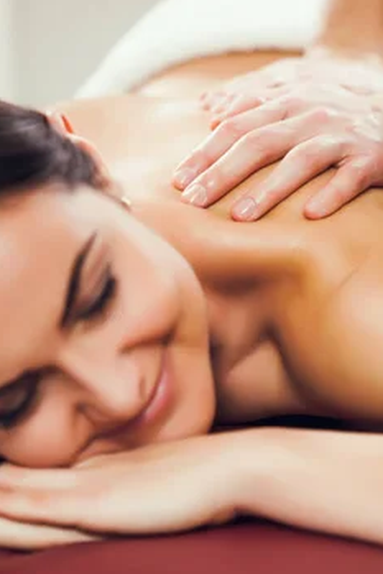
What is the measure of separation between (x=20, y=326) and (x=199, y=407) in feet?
0.73

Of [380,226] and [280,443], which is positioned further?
[380,226]

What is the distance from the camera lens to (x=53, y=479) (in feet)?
4.23

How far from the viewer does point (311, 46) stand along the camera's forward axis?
2047 millimetres

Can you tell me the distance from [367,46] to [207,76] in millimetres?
261

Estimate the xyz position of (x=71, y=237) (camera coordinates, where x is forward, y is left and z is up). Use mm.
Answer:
(1246, 98, 40)

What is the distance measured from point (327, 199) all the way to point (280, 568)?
0.46 m

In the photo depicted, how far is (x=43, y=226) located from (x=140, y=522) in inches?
9.9

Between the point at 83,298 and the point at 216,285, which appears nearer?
the point at 83,298

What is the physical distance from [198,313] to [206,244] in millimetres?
150

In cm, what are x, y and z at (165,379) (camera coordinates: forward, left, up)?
(131, 2, -8)

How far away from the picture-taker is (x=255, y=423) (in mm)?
1616

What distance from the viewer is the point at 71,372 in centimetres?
123

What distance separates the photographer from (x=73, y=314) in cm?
123

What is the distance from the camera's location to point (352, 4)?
2056 millimetres

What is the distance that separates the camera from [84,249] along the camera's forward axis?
126 cm

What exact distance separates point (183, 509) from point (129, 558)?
0.06m

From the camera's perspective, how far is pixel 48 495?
1.27 metres

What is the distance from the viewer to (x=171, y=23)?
2288 mm

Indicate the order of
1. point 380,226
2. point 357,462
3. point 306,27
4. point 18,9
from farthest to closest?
point 18,9 → point 306,27 → point 380,226 → point 357,462

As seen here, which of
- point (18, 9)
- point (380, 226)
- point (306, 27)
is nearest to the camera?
point (380, 226)

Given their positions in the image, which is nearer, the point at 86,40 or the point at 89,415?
the point at 89,415

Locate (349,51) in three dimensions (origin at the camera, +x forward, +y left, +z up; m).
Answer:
(2.00, -0.21, 0.31)
